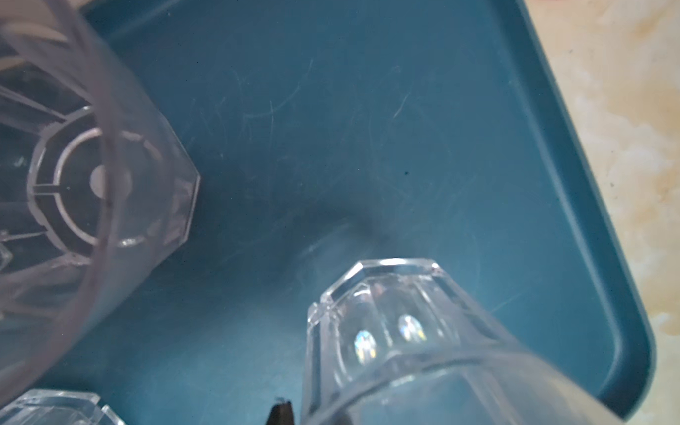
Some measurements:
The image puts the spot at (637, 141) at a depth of 18.2 cm.
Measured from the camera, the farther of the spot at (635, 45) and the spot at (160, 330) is the spot at (635, 45).
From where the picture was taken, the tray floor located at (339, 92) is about 14.7 cm away.
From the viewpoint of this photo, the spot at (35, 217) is 12.4 cm away.
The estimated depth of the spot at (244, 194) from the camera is 14.2 cm.
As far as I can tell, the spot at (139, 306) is 13.6 cm from the camera.
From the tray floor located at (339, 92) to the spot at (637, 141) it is 15.0 cm.
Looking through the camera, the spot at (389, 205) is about 15.5 cm away.
